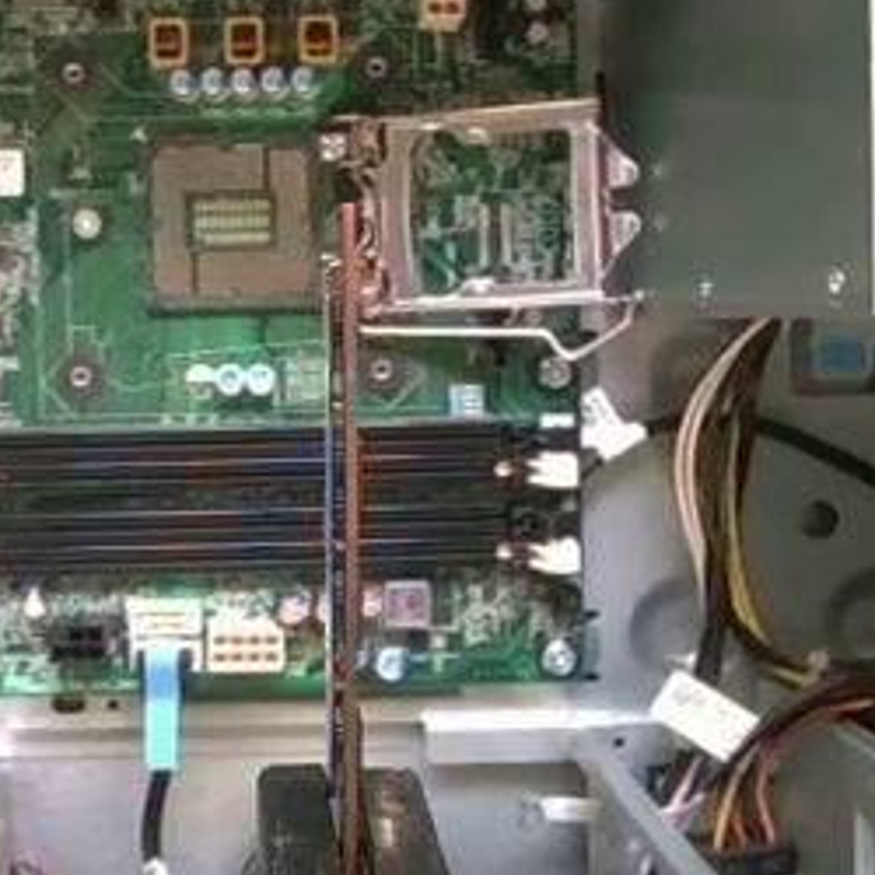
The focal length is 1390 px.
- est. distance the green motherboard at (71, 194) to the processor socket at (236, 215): 4.1 centimetres
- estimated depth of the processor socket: 34.4 centimetres
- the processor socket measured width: 4.1 centimetres
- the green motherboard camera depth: 34.5 centimetres
